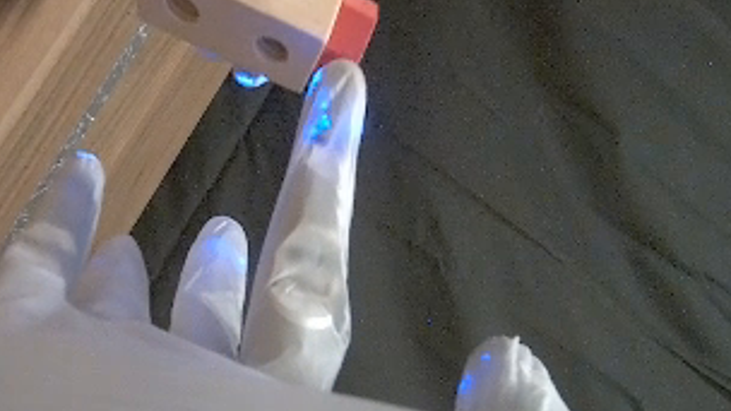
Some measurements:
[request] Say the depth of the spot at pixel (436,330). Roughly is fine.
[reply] Around 65 cm
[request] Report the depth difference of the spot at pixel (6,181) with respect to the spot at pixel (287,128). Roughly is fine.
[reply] Around -38 cm
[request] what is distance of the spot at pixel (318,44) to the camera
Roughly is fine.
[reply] Around 17 cm
